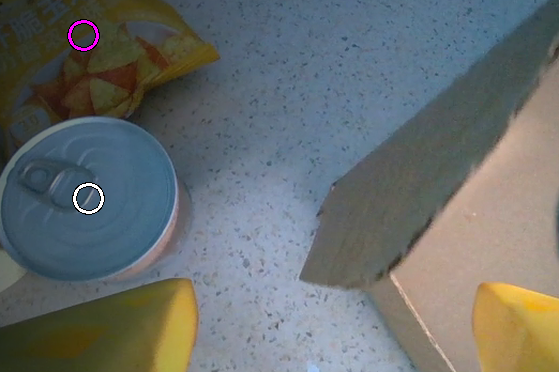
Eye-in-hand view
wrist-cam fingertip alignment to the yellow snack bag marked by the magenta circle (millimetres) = 145 to the left and 25 up
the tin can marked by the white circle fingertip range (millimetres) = 141
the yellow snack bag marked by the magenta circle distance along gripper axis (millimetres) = 172
